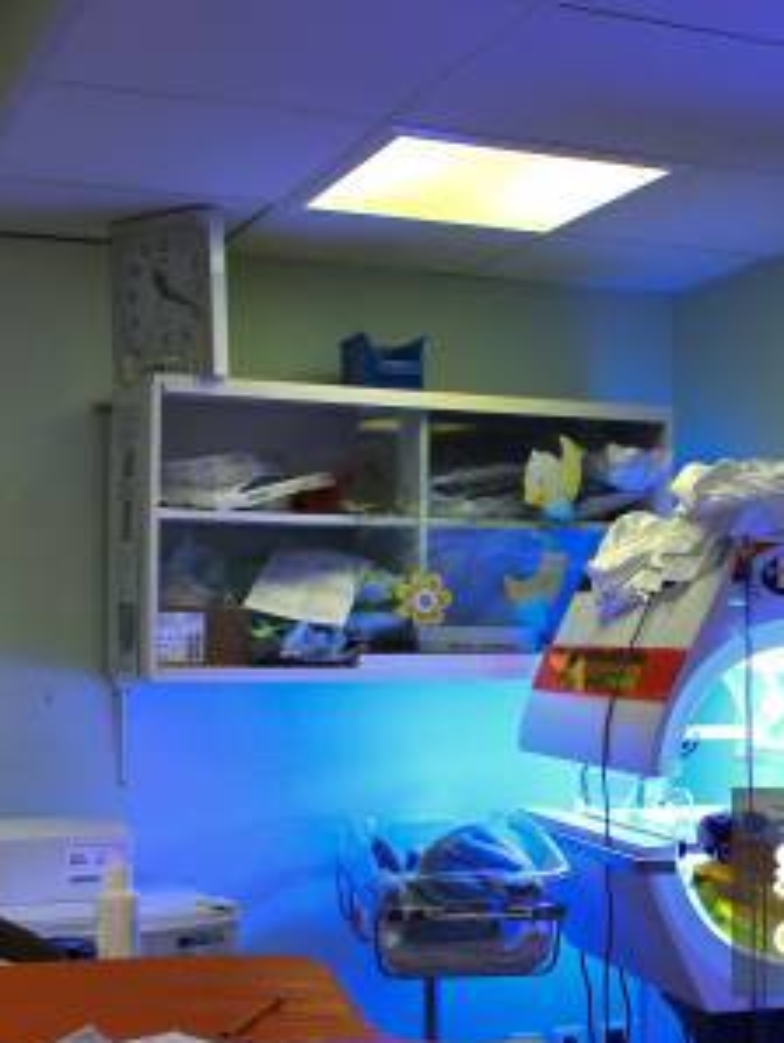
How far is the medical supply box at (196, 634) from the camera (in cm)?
356.4
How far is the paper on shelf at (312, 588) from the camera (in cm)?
373.0
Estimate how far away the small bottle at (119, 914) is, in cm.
202.9
